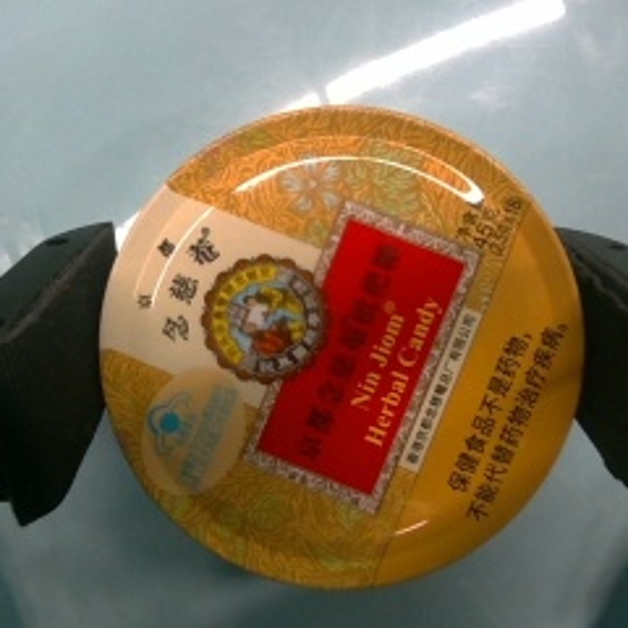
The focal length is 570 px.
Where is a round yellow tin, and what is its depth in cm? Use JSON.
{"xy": [341, 323], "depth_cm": 7.5}
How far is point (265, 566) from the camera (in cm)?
7.6
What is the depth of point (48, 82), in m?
0.106
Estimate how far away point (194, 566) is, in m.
0.108
